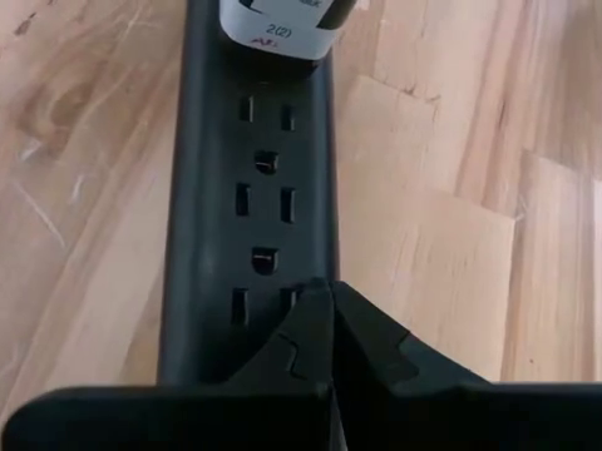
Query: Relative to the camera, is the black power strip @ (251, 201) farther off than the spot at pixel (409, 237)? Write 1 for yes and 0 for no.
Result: 0
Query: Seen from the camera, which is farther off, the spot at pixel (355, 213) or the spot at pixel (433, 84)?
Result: The spot at pixel (433, 84)
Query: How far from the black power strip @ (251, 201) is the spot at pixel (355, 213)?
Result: Approx. 2.1 inches
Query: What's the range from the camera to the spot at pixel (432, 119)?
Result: Approx. 7.1 inches
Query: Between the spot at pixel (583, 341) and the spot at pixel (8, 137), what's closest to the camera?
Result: The spot at pixel (8, 137)
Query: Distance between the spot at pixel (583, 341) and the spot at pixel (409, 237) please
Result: Approx. 3.5 inches
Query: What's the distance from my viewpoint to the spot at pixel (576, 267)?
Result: Approx. 7.1 inches
